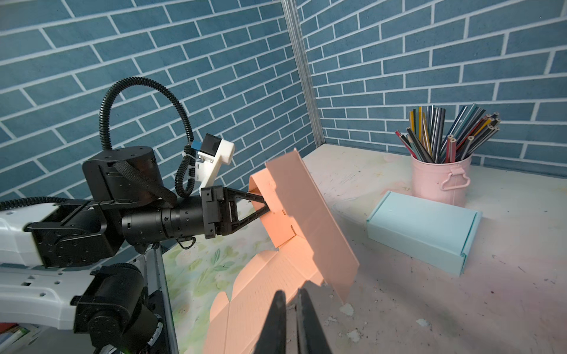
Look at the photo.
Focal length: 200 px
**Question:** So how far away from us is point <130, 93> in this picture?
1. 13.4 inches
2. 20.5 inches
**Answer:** 2. 20.5 inches

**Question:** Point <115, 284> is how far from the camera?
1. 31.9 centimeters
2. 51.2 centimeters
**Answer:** 1. 31.9 centimeters

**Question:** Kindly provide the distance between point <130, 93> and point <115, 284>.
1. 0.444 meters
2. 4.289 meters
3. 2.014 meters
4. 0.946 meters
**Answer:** 1. 0.444 meters

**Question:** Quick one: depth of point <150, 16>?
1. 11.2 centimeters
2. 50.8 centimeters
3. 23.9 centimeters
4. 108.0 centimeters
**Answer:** 2. 50.8 centimeters

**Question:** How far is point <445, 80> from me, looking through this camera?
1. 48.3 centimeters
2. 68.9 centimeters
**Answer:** 1. 48.3 centimeters

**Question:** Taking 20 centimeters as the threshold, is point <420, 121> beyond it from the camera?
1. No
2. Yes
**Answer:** 2. Yes

